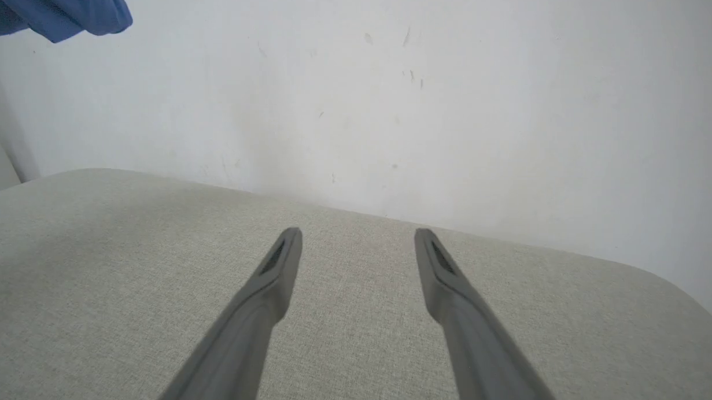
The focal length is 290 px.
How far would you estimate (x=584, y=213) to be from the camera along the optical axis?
0.50 meters

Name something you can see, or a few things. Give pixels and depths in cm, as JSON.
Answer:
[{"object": "garment", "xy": [61, 15], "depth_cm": 24.0}, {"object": "white wall", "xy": [424, 96], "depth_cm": 48.7}]

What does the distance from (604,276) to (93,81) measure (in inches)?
42.02

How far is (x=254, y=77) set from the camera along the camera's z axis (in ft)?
1.81

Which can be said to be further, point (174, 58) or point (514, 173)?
point (174, 58)

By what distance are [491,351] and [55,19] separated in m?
0.40

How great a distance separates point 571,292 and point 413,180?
0.31m

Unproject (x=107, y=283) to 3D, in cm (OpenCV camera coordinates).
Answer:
(-22.9, 7.7, 25.7)

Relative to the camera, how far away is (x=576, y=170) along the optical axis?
47.2cm

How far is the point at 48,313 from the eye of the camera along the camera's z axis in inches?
8.83

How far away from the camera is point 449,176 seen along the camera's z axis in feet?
1.76

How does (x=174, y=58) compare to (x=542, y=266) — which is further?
(x=174, y=58)

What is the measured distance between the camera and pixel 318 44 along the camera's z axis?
1.629 feet

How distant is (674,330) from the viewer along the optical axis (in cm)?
27.7

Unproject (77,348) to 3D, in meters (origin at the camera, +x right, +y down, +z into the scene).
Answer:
(-0.206, 0.109, 0.202)

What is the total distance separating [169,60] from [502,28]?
63.0cm

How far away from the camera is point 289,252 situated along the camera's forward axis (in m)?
0.10

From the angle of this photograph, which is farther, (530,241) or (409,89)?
(530,241)
